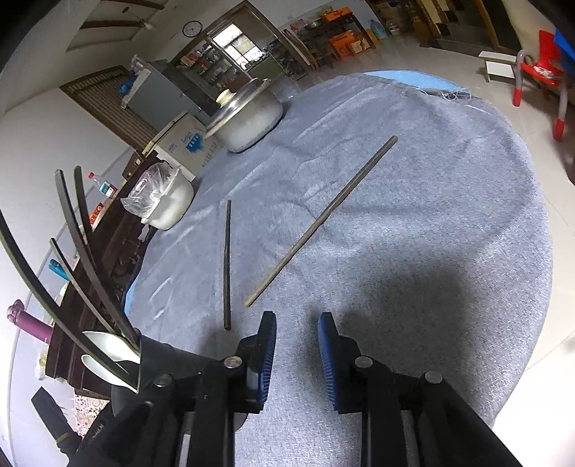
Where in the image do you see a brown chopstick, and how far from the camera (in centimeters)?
[322, 220], 22.7 centimeters

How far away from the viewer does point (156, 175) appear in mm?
517

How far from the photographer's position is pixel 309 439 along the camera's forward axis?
112 millimetres

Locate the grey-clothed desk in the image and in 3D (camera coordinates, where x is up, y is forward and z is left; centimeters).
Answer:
(421, 237), at (-0.1, 15.2, -9.9)

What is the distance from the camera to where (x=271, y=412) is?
0.467 feet

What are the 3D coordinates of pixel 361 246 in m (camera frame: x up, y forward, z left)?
(-0.010, 0.182, -0.060)

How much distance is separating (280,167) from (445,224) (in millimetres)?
265

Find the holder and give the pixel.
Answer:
(164,362)

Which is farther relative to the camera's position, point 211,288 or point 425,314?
point 211,288

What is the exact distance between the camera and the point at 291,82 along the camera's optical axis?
3.89 m

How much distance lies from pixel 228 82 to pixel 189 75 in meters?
1.08

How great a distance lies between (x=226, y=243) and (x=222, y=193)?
0.17 meters

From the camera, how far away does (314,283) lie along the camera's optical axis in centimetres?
19.2

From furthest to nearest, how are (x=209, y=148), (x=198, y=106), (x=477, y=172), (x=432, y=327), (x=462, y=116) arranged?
(x=198, y=106)
(x=209, y=148)
(x=462, y=116)
(x=477, y=172)
(x=432, y=327)

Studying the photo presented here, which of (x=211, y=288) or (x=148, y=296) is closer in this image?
(x=211, y=288)

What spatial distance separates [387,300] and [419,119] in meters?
0.22

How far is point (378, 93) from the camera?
31.8cm

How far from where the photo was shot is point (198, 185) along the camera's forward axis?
64.1cm

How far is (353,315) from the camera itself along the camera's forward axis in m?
0.15

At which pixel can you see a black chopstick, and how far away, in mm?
(226,263), 295 mm

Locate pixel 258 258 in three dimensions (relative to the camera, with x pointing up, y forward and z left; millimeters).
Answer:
(-28, 259, 33)
